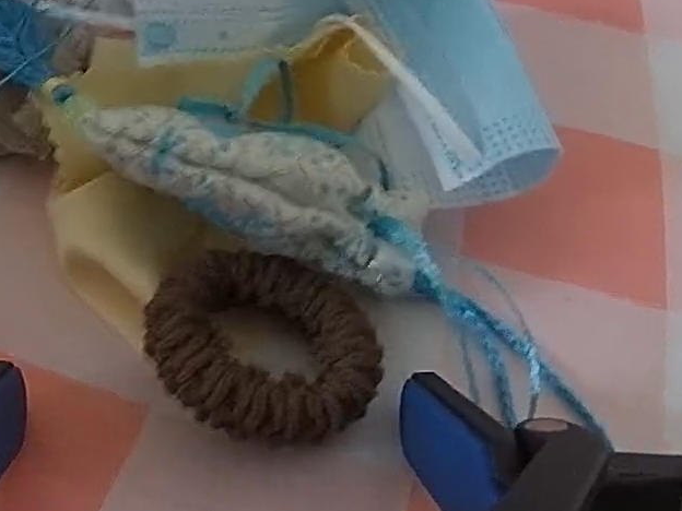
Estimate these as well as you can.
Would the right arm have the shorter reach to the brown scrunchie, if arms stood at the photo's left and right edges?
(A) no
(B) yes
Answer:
(A)
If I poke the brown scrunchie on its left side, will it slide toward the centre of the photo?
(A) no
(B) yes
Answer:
(B)
